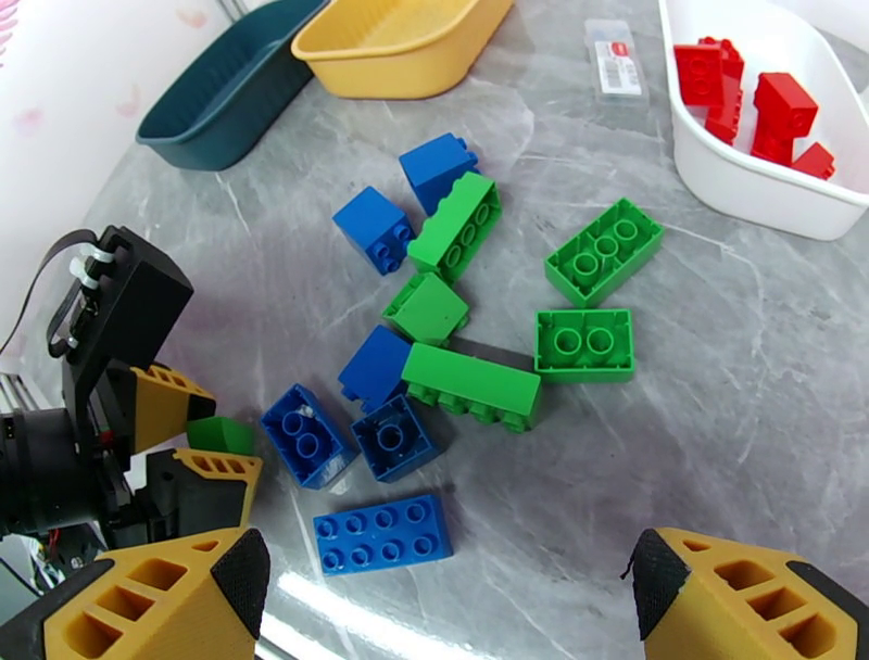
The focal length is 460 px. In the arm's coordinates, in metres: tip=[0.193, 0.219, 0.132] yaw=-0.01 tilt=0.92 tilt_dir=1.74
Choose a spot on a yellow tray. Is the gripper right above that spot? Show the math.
Yellow tray: pixel (380, 64)
Going straight down, the gripper lands at: (513, 540)
Error right in the picture ≈ -0.068 m
Error up in the picture ≈ 0.316 m
Picture right, in the arm's axes = (cos(yaw), sin(yaw)) = (cos(-0.01), sin(-0.01)) = (1.000, -0.010)
Picture up, in the arm's axes = (-sin(yaw), cos(yaw)) = (0.010, 1.000)
Move = error right × picture right + error up × picture up = -0.068 × (1.000, -0.010) + 0.316 × (0.010, 1.000) = (-0.065, 0.317) m
Target = tip + move = (0.193, 0.219) + (-0.065, 0.317) = (0.128, 0.536) m
Distance to move = √((-0.065)² + 0.317²) = 0.324 m
Lined up (within 0.02 m)? 0.324 ≥ 0.02, so no
